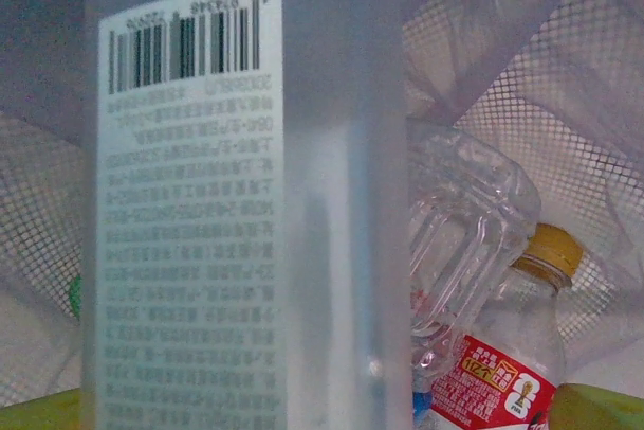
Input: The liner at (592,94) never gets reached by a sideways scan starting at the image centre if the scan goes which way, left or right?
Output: left
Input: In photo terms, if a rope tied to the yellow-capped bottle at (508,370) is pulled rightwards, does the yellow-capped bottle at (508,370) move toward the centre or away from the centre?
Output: away from the centre
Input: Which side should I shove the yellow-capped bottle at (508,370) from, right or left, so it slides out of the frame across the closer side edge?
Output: left
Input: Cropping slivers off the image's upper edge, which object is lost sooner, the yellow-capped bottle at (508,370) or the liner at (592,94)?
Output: the liner
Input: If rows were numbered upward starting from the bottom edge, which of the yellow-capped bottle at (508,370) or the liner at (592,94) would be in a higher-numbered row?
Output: the liner
